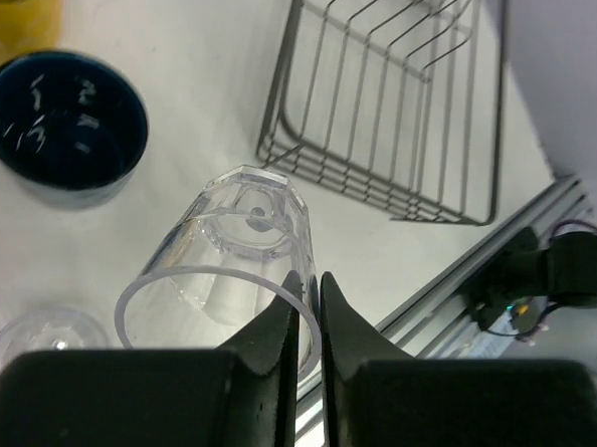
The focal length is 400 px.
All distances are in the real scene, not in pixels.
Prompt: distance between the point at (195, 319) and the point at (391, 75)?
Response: approximately 43.4 cm

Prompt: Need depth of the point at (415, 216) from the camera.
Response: approximately 48.2 cm

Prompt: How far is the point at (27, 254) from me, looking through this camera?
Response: approximately 29.2 cm

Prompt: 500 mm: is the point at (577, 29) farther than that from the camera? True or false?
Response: true

